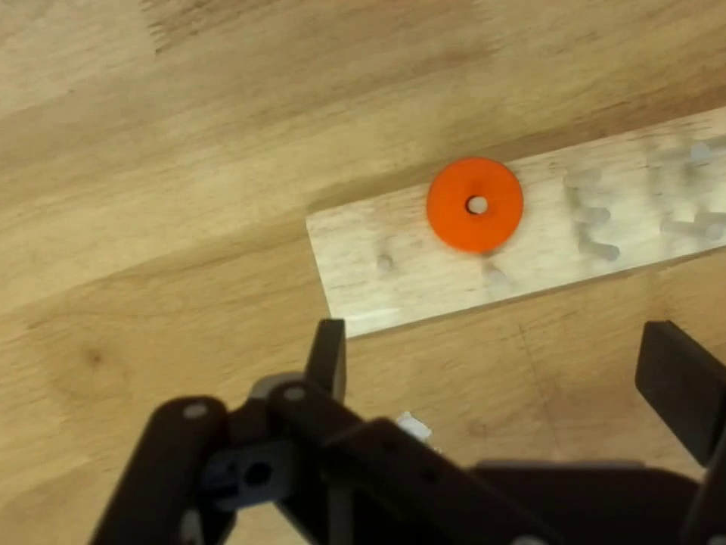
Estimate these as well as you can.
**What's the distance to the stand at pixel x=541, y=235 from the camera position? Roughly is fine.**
Approx. 22 cm

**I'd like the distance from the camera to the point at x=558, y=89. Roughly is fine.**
Approx. 23 cm

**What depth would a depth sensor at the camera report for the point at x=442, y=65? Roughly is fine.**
Approx. 23 cm

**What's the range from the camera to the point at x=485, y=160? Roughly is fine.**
Approx. 22 cm

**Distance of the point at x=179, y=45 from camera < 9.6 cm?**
No

